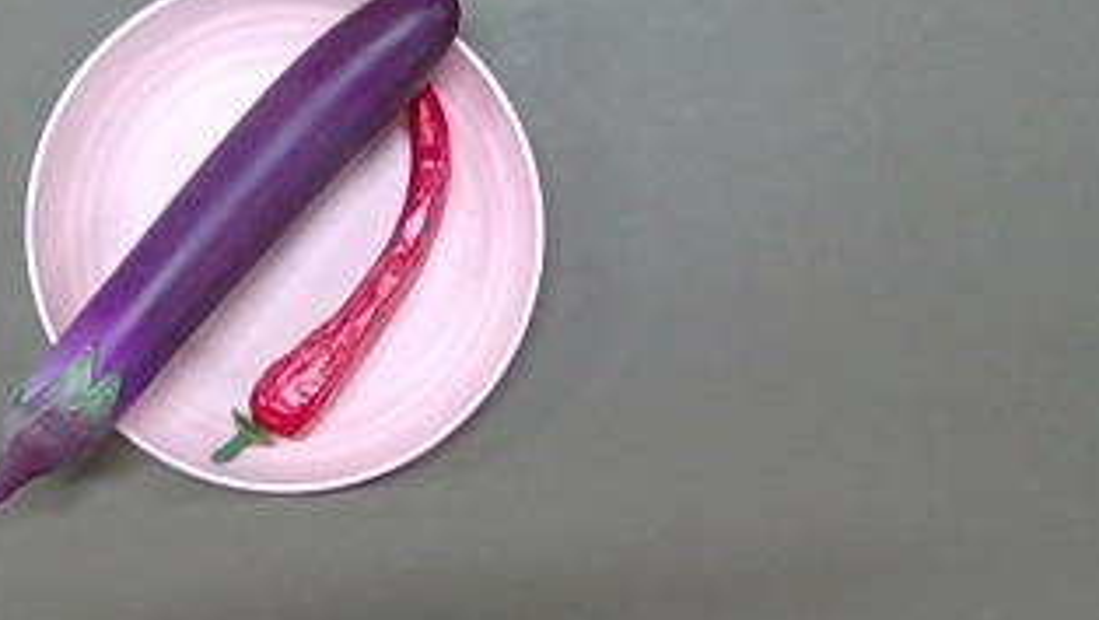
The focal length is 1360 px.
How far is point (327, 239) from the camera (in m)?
0.531
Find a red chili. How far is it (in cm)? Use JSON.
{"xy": [292, 397], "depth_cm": 51.7}
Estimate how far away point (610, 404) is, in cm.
54.0
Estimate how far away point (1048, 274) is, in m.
0.530
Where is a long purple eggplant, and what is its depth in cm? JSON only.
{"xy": [351, 82], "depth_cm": 46.8}
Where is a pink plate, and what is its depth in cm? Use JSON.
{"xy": [180, 71], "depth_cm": 52.4}
